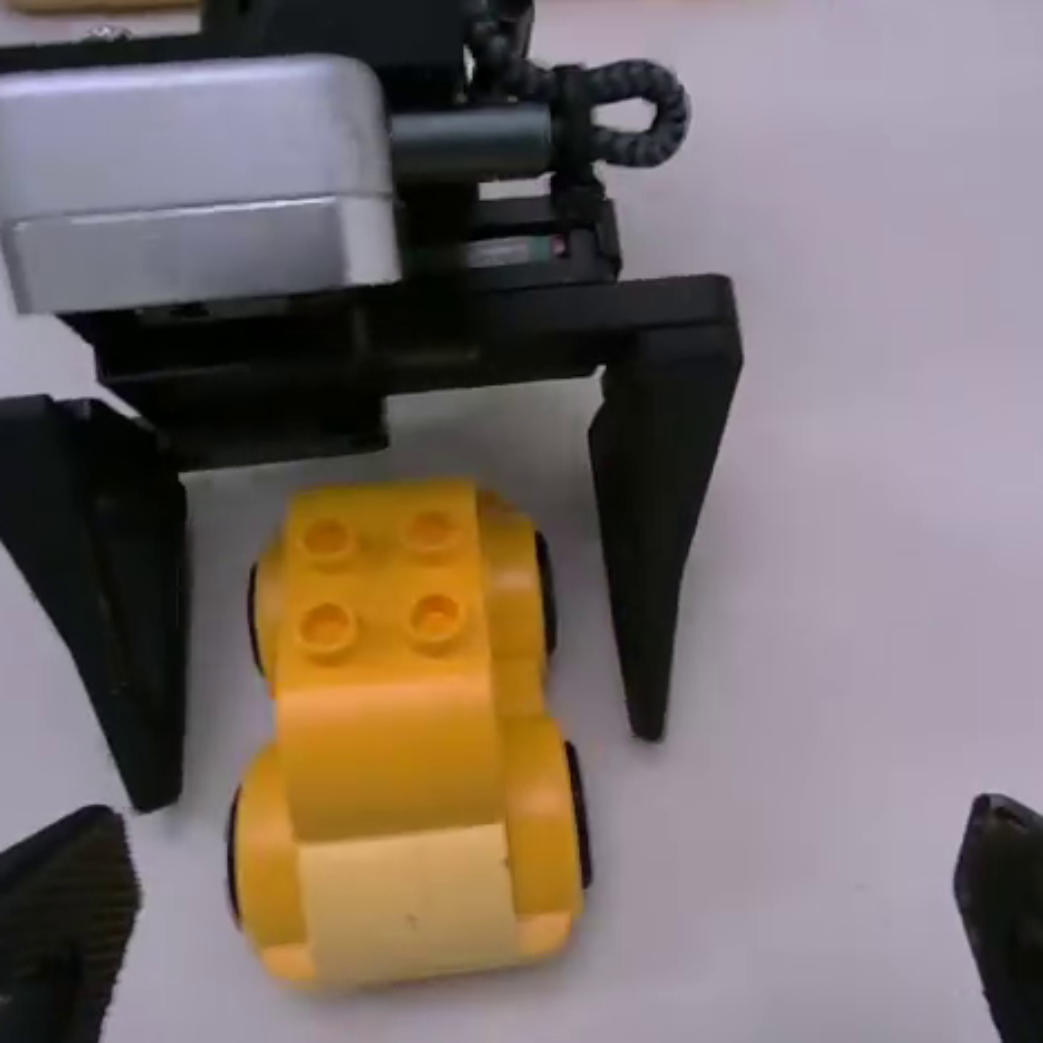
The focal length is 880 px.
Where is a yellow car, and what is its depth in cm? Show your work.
Position in the image: (391, 747)
Edges: (384, 485), (417, 979)
Span in pixels = sqrt((417 - 384)^2 + (979 - 485)^2) = 495 px
Physical span ≈ 8.0 cm
Distance = focal length * physical span / span in pixels = 880 * 8.0 / 495 = 14.2 cm
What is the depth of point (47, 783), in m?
0.18
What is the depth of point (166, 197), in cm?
9.6
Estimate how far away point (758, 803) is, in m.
0.18
